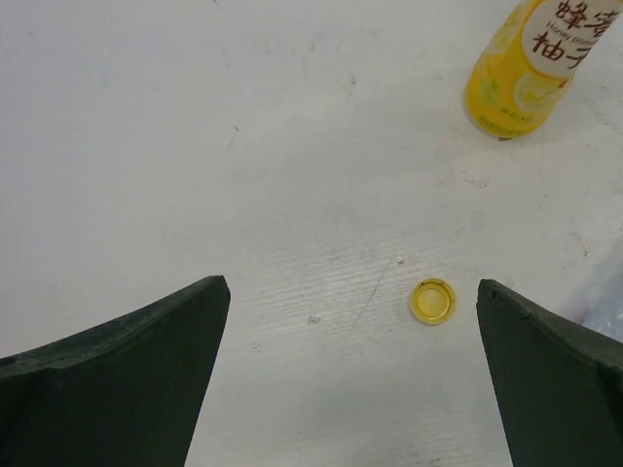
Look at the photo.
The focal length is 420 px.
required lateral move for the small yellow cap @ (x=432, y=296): right
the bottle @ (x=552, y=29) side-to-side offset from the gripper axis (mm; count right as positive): 97
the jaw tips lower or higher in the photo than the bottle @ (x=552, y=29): lower
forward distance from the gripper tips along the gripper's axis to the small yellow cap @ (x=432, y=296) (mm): 71
